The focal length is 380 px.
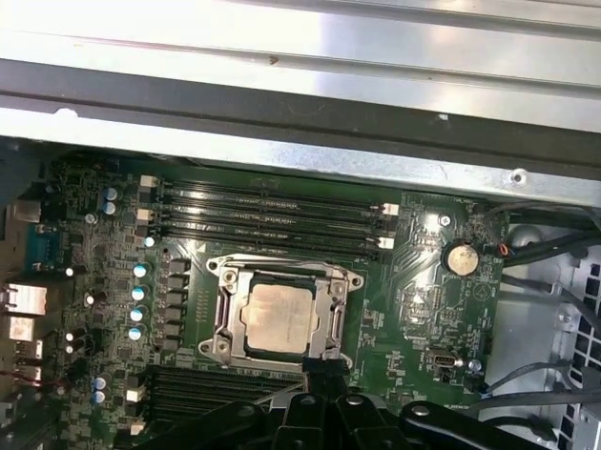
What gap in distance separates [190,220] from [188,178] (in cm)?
2.7

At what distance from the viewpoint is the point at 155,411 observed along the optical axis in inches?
9.85

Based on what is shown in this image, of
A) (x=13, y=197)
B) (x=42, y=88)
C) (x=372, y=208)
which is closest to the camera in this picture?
(x=42, y=88)

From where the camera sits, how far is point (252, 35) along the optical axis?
268 millimetres

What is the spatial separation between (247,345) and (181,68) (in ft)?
0.65

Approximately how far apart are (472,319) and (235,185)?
18.3 centimetres

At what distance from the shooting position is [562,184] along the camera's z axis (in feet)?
0.32

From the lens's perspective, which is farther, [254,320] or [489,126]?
[254,320]

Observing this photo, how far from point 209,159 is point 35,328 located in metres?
0.20

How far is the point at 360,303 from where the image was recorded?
252 millimetres

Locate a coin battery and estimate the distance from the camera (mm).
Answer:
(462,256), 244 mm

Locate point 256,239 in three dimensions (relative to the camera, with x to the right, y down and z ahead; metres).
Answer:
(-0.029, 0.010, 0.247)

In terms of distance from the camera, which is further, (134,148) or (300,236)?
(300,236)

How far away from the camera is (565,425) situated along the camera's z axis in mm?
261

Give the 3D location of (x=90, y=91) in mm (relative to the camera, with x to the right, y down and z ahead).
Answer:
(-53, -34, 95)

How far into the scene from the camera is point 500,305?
0.878 ft

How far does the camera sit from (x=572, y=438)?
7.83 inches

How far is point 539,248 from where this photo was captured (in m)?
0.26
